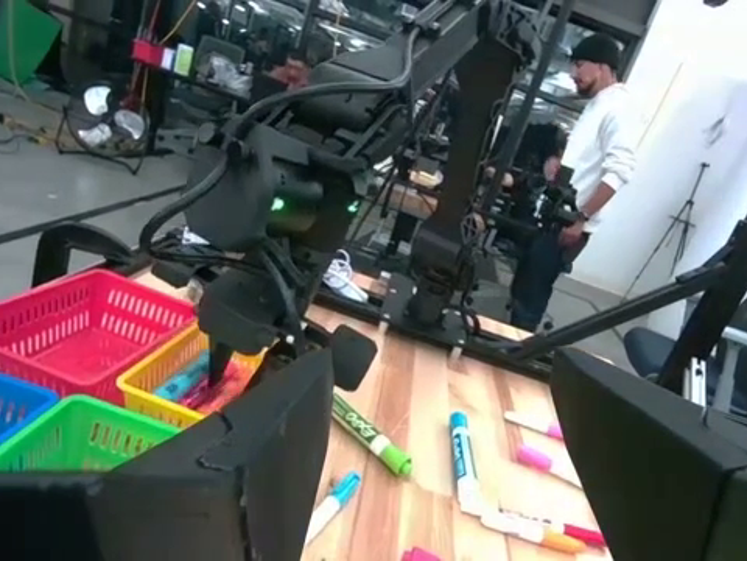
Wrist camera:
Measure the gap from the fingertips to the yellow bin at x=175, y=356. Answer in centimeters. approx 35.9 cm
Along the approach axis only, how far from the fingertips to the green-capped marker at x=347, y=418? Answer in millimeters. 296 mm forward.
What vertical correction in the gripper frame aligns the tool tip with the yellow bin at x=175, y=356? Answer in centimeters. 13.8 cm down.
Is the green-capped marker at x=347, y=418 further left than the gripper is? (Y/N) Y.
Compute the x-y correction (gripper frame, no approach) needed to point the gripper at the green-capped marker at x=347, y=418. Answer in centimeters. 6.1 cm left, 21.7 cm down.
